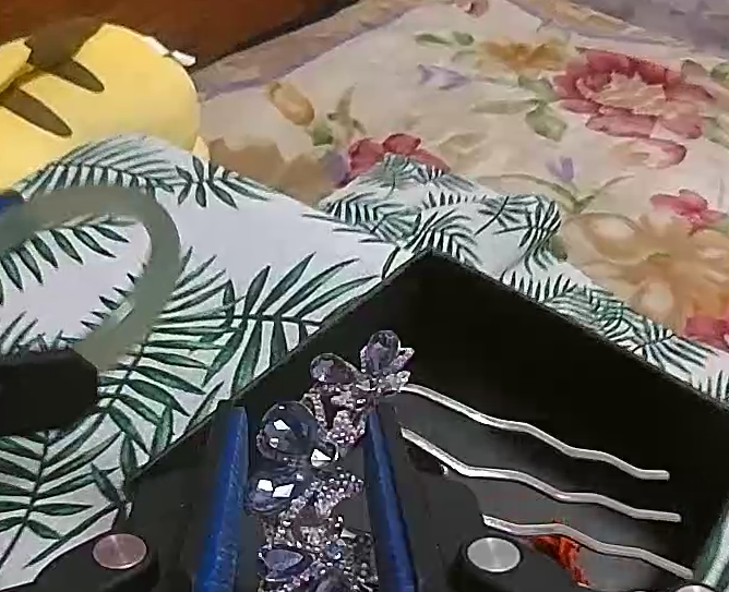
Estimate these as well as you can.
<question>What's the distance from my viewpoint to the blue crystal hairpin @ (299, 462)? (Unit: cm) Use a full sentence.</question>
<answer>Measured from the camera, the blue crystal hairpin @ (299, 462) is 12.4cm away.</answer>
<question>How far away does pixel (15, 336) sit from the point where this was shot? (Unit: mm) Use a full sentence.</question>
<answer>Pixel (15, 336) is at a depth of 284mm.</answer>
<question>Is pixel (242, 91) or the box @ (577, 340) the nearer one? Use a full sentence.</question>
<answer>Looking at pixel (242, 91) and the box @ (577, 340), the camera sits closer to the box @ (577, 340).</answer>
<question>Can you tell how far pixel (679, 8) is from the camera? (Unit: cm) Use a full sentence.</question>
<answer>From the viewpoint of this photo, pixel (679, 8) is 168.5cm away.</answer>
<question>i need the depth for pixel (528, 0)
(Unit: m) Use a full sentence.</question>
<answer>Pixel (528, 0) lies at roughly 1.220m from the camera.</answer>
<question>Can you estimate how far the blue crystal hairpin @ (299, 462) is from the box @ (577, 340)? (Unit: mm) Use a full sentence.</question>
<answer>The direct distance between the box @ (577, 340) and the blue crystal hairpin @ (299, 462) works out to 108mm.</answer>
